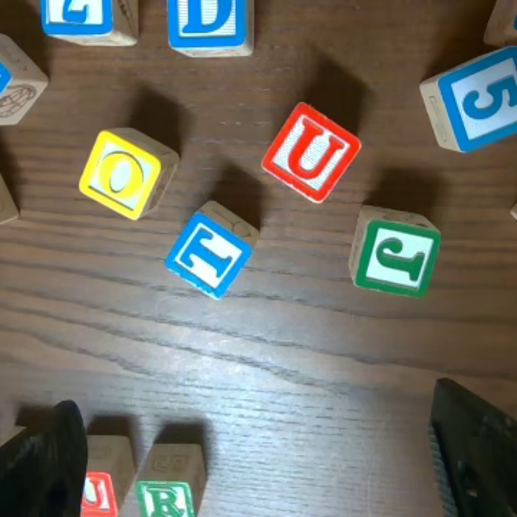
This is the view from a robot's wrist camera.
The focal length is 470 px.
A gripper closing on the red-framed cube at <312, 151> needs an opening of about 3 centimetres.
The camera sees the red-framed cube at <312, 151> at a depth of 18 centimetres.
